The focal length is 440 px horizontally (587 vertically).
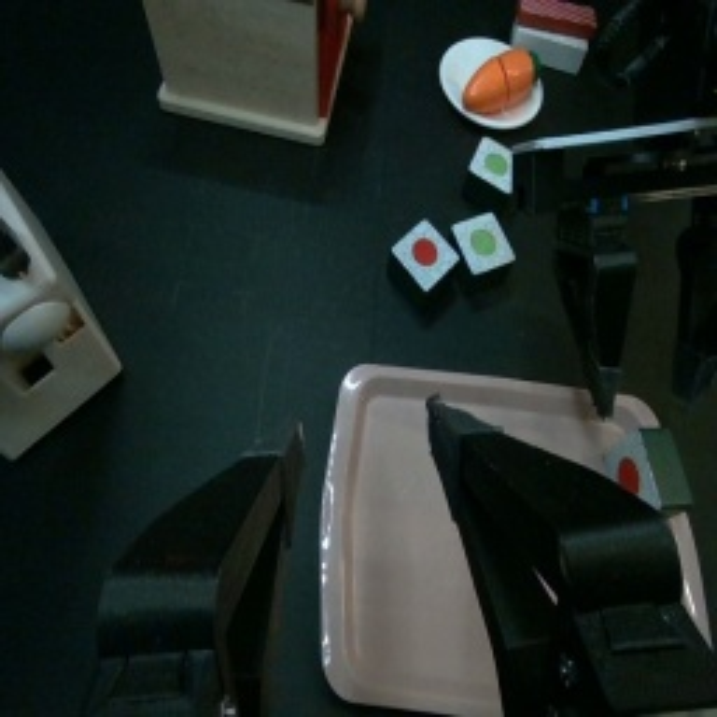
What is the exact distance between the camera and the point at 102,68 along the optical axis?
427 millimetres

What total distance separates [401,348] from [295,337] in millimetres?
82

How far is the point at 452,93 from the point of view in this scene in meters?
0.447

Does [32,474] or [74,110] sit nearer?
[32,474]

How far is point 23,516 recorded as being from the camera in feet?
0.916

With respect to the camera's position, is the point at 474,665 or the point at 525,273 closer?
the point at 474,665

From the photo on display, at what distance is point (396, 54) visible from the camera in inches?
18.17

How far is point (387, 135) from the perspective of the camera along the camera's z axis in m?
0.417

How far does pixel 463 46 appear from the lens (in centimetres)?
47.6

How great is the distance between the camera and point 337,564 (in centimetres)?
26.9

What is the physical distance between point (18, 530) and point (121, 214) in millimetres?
197

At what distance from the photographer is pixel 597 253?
22.5cm

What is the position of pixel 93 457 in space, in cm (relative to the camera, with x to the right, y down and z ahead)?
(-18.0, 4.9, 29.4)

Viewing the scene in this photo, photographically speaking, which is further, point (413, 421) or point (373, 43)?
point (373, 43)

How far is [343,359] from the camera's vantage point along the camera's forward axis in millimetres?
331

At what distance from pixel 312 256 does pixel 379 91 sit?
0.169 m

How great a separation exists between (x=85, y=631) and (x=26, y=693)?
0.034 metres

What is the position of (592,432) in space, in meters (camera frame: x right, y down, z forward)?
(0.168, 0.038, 0.315)

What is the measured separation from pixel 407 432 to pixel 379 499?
41mm

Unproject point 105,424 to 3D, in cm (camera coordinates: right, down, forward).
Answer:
(-17.7, 3.3, 30.3)

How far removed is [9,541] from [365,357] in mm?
248
